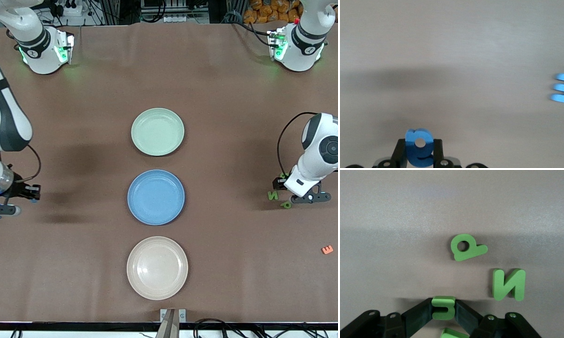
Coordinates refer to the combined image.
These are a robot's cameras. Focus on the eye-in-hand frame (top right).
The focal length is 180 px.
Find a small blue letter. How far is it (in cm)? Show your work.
Pixel: (419, 152)
Edges: (419, 128), (419, 167)
Span in pixels = 167 - 128 = 39 px
Actual span ≈ 3.2 cm
Depth = focal length × actual span / span in pixels = 180 × 3.2 / 39 = 14.8 cm
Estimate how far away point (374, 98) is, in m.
0.249
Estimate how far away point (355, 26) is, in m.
0.238
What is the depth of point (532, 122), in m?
0.239
